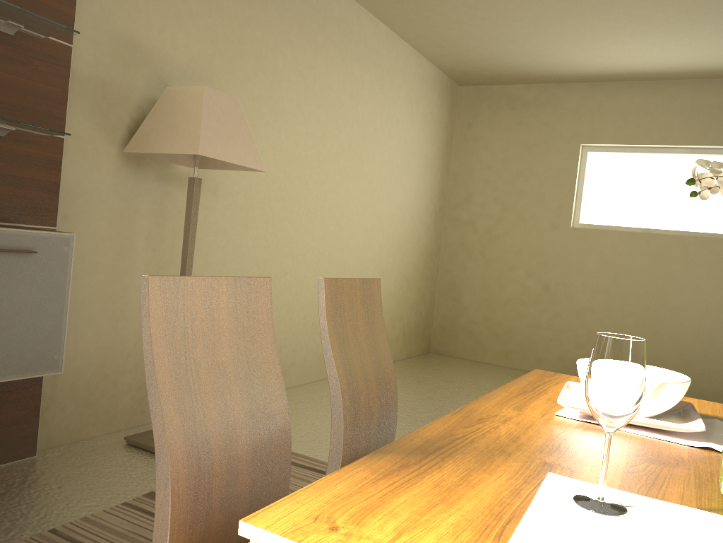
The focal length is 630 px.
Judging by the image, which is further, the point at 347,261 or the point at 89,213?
the point at 347,261

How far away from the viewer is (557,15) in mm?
4713

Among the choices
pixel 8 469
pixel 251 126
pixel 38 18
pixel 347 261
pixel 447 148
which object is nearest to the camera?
pixel 38 18

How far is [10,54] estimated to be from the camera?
254 centimetres

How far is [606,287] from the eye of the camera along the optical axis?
20.3ft

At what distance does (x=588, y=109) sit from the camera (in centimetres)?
630

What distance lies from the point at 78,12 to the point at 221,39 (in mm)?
948

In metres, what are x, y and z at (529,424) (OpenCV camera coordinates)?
(0.34, 0.31, 1.25)

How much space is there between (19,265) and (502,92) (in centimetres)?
555

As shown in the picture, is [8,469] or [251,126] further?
[251,126]

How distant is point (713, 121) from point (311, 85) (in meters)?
3.84

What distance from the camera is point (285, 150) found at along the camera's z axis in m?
4.30

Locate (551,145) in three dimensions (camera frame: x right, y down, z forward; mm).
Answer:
(1960, -1303, 6472)

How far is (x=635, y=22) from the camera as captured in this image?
4688mm

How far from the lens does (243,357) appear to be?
1281mm

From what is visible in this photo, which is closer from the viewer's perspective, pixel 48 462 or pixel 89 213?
pixel 48 462

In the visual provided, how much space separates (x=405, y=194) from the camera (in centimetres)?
605

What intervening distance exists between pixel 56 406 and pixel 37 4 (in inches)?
70.3

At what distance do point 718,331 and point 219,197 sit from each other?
15.3 feet

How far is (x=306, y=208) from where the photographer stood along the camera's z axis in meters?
4.60

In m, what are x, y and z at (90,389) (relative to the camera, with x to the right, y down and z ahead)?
(-1.35, 0.58, 3.11)

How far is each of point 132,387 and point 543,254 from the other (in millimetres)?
4488

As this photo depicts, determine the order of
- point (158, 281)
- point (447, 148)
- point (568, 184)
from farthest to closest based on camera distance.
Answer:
point (447, 148) > point (568, 184) > point (158, 281)
